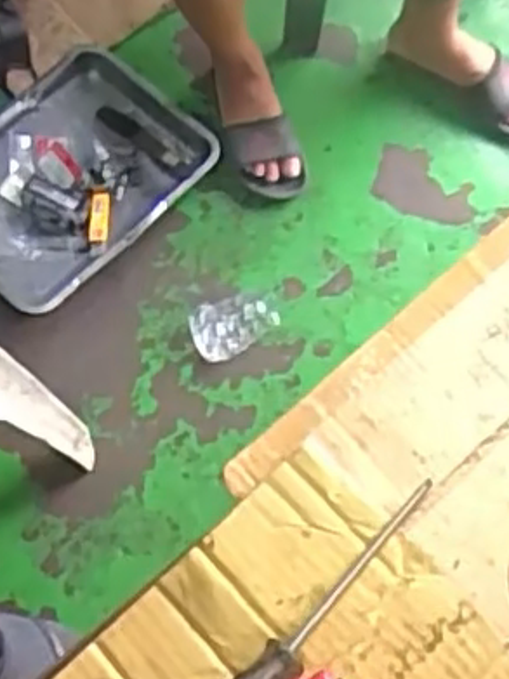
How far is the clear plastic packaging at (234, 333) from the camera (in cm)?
145.6
